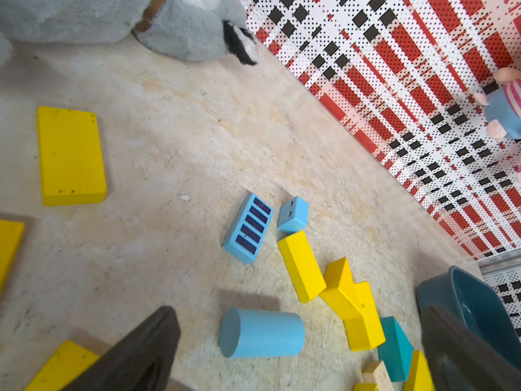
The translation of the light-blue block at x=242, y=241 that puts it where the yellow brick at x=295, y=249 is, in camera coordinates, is 46mm right, 18mm down and 40mm forward.
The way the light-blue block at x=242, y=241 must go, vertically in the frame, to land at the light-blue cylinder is down.
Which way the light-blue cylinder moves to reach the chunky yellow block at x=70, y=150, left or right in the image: left.
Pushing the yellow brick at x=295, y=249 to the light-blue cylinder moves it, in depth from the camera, closer
